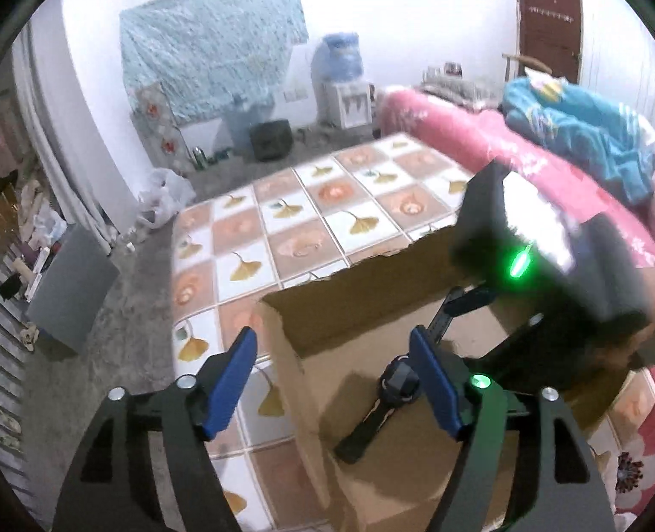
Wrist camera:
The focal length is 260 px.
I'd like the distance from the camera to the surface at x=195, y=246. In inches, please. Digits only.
16.9

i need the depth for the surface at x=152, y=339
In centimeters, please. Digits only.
86.1

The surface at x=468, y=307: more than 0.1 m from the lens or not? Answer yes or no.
yes

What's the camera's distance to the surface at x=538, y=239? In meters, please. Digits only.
0.085

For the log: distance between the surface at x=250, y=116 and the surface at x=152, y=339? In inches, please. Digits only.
62.4

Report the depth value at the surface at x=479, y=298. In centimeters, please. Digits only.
19.7

